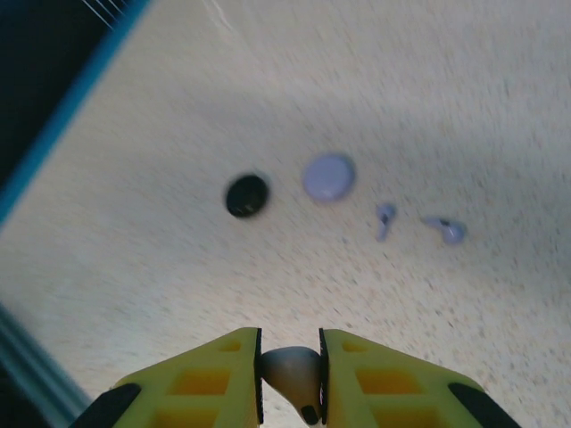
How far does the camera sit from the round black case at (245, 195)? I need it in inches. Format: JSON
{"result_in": 14.2}

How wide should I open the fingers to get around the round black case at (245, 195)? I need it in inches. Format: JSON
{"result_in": 1.8}

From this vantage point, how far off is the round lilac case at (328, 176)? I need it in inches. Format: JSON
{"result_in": 13.0}

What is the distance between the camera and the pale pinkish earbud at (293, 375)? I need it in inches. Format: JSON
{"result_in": 3.3}

